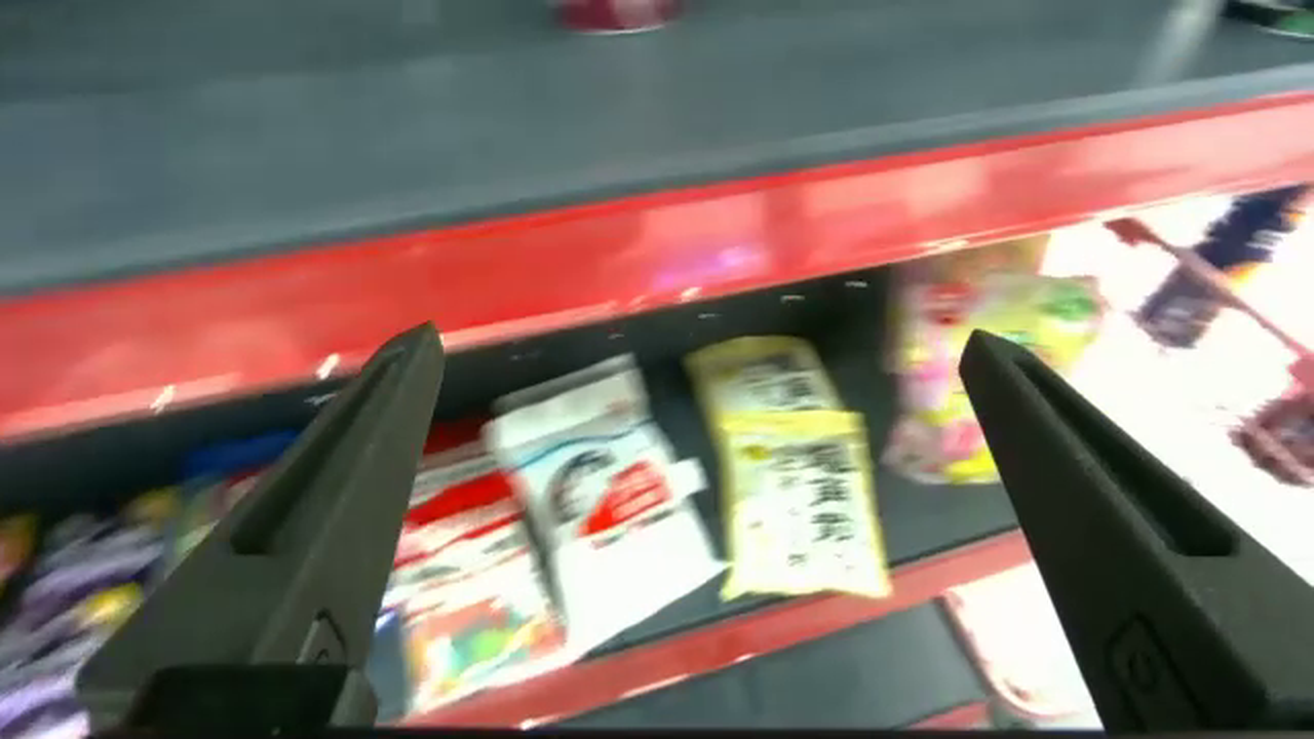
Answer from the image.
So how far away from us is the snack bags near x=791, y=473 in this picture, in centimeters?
roughly 61 centimeters
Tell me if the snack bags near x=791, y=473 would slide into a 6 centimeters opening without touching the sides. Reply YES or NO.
NO
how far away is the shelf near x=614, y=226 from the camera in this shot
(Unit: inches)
roughly 9 inches
